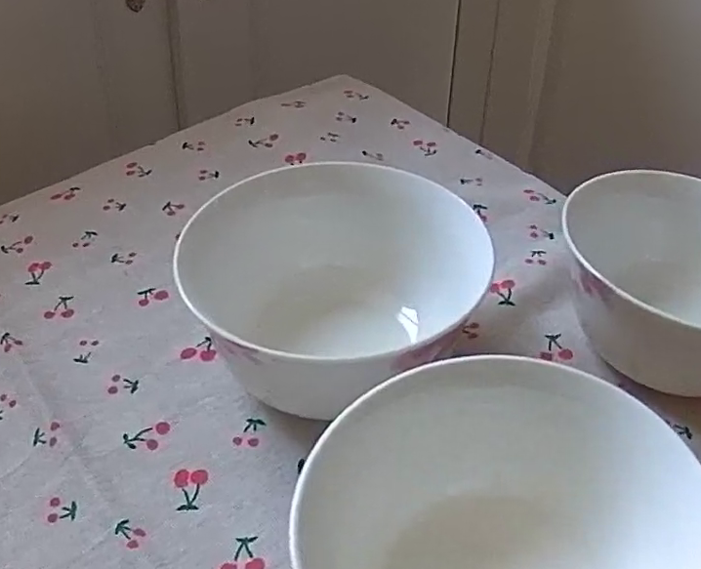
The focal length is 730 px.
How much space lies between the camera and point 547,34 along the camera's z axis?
784 millimetres

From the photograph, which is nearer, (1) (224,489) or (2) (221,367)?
(1) (224,489)

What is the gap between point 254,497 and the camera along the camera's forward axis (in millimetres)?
236

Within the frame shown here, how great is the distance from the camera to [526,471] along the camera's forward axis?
8.22 inches

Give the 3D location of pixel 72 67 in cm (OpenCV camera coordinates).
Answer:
(-24.6, -20.1, 60.1)

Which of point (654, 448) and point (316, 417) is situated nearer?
point (654, 448)

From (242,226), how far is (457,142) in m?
0.18

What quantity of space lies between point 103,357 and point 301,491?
148 mm

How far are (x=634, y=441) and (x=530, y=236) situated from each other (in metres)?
0.17

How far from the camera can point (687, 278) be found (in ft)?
1.00

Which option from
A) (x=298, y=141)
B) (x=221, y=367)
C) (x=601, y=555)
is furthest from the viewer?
(x=298, y=141)

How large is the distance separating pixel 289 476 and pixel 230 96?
1.832 ft

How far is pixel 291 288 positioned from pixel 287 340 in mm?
23

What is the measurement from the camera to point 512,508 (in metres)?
0.21

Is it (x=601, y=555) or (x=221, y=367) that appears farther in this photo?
(x=221, y=367)

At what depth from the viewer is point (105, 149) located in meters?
0.67

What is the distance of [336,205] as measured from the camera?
0.29 meters

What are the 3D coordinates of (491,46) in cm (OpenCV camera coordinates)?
(16.8, -29.8, 85.8)

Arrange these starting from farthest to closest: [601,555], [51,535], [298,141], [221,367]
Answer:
[298,141] > [221,367] > [51,535] > [601,555]

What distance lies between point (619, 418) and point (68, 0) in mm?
566

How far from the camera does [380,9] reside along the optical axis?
2.589 ft

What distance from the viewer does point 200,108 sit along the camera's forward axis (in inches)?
28.12

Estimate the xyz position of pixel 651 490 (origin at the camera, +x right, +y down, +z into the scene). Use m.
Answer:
(0.085, 0.056, 0.187)
